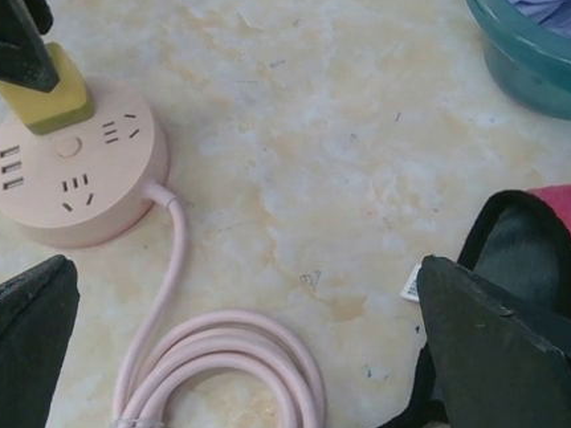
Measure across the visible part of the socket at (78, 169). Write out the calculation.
Real size ≈ 7.5 cm
Opposite edges: (62, 129), (108, 240)
Apparent size = √((108 - 62)² + (240 - 129)²) = 120 px
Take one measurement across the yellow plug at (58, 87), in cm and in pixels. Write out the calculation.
Real size ≈ 4.6 cm
Opposite edges: (19, 117), (80, 71)
Apparent size = √((80 - 19)² + (117 - 71)²) = 76 px
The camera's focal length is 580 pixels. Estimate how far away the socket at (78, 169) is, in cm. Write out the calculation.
Distance = focal length · real size / apparent size = 580 · 7.5 / 120 = 36.2 cm
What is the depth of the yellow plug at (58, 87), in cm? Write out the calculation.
Distance = focal length · real size / apparent size = 580 · 4.6 / 76 = 35.1 cm
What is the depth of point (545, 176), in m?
0.33
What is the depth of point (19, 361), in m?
0.11
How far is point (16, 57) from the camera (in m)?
0.29
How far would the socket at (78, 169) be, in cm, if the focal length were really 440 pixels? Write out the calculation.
Distance = focal length · real size / apparent size = 440 · 7.5 / 120 = 27.5 cm
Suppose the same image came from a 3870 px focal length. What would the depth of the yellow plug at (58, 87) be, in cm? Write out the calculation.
Distance = focal length · real size / apparent size = 3870 · 4.6 / 76 = 234.2 cm
